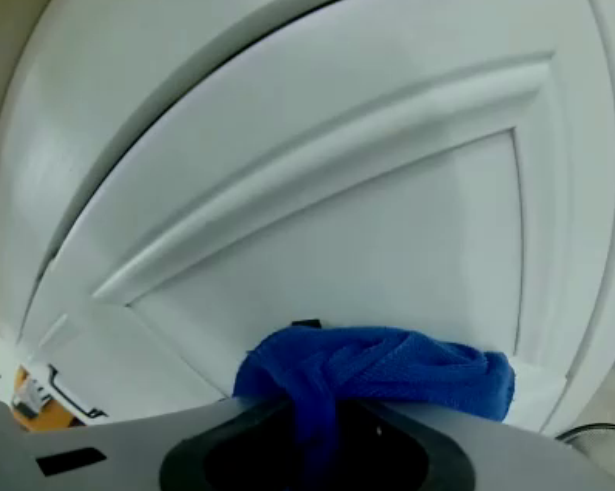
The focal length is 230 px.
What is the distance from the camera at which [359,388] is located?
0.089 m

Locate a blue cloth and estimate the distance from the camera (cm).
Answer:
[377,366], 9.3 cm

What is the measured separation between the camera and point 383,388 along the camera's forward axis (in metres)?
0.089

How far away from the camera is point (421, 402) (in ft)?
0.276

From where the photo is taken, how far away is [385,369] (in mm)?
92

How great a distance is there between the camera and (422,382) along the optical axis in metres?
0.089

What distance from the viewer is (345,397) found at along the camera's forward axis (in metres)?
0.088

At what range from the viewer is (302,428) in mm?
84

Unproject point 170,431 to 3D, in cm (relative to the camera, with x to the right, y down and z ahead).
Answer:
(-4.2, 5.4, 5.2)

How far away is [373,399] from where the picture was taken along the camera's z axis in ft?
0.286
